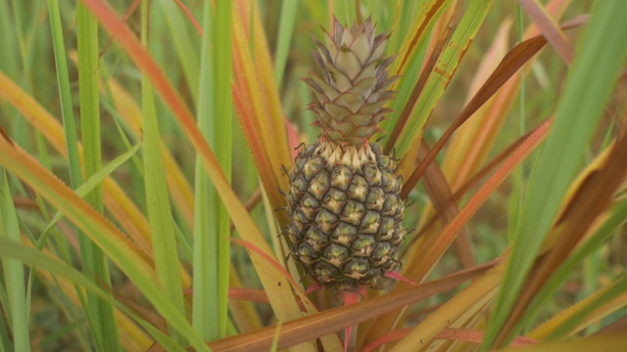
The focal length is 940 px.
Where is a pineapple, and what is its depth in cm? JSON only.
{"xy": [347, 169], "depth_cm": 86.0}
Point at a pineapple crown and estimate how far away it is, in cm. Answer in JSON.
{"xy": [351, 83], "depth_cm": 84.6}
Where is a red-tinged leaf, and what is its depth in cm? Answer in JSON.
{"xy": [486, 95], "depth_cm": 87.2}
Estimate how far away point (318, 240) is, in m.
0.864
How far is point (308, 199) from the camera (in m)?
0.859
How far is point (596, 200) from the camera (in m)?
0.689
